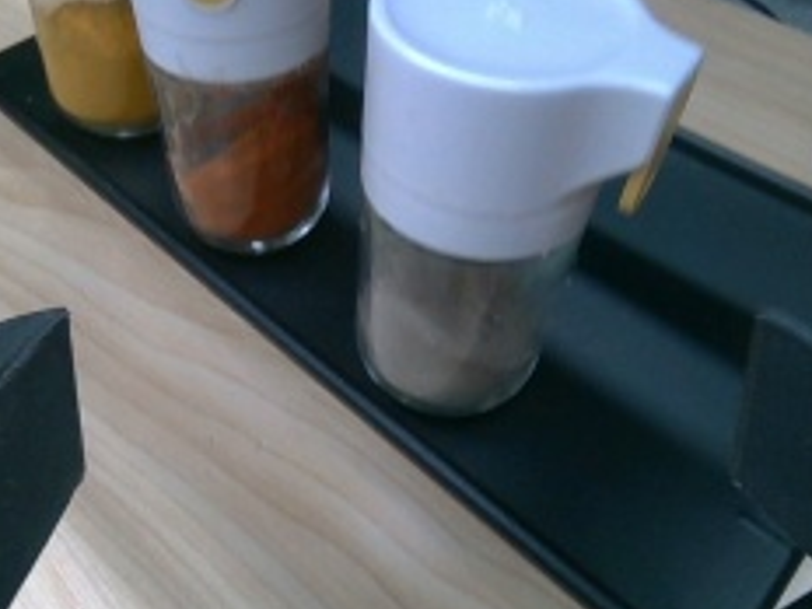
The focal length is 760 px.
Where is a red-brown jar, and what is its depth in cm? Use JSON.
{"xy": [236, 78], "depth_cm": 22.2}
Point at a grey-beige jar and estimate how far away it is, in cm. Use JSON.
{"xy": [474, 197], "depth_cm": 16.5}
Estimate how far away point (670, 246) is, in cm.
29.2
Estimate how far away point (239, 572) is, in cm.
23.0
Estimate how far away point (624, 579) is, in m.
0.214
